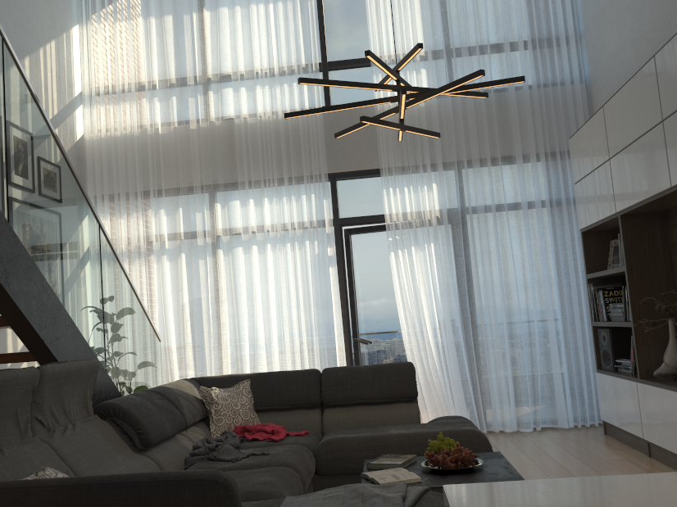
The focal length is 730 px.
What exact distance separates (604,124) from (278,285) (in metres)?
3.08

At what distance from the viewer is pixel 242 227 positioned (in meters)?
6.71

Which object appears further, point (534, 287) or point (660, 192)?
point (534, 287)

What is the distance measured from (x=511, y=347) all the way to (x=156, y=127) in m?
3.91

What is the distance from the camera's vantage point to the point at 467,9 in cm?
680

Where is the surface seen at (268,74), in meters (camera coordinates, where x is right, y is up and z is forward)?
(-0.66, 1.68, 6.82)

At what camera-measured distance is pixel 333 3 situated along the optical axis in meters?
7.17

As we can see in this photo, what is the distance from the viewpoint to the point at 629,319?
524cm

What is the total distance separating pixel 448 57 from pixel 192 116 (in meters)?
2.47

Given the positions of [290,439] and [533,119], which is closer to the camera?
[290,439]

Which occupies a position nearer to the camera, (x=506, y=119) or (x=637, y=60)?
(x=637, y=60)

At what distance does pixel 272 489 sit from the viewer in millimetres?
2990

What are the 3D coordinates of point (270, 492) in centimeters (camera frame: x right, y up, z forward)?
(-27, -97, 295)

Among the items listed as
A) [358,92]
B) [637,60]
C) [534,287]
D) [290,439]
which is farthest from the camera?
[358,92]

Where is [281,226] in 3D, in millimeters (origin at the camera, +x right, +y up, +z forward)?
(-528, 250, 6713)

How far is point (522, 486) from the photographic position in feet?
2.92

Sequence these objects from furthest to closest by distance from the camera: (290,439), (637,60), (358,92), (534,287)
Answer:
(358,92), (534,287), (637,60), (290,439)

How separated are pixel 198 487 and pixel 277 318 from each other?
451 cm

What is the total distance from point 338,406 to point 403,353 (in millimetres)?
2111

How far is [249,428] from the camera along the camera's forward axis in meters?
4.48

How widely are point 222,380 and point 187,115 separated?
9.79 feet

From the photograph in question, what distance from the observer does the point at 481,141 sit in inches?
262

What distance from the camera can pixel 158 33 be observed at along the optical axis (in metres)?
6.88
